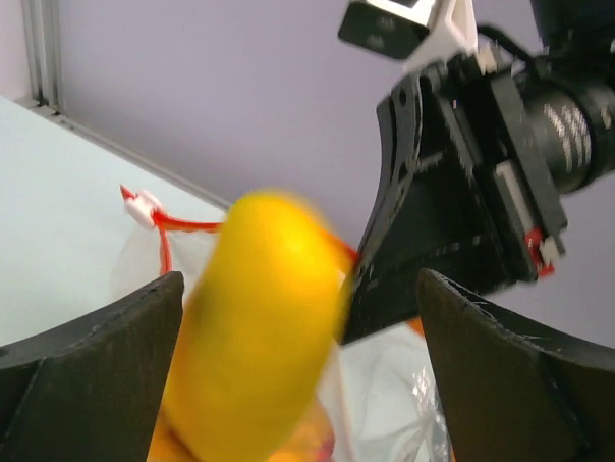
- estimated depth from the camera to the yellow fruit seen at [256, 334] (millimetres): 146
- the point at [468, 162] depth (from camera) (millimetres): 163
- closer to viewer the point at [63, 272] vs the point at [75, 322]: point at [75, 322]
